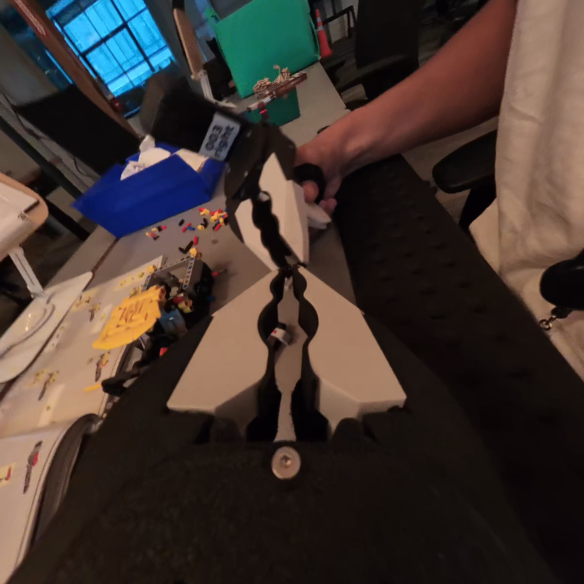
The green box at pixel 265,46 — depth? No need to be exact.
approx. 1.05 meters
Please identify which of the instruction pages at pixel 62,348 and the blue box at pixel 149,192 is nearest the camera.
the instruction pages
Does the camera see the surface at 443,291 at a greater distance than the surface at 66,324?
nope
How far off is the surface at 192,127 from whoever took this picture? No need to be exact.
approx. 0.21 meters
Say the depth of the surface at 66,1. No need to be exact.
approx. 4.15 meters
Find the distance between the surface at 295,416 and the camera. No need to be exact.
approx. 0.18 meters
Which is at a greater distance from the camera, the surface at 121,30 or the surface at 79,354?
the surface at 121,30
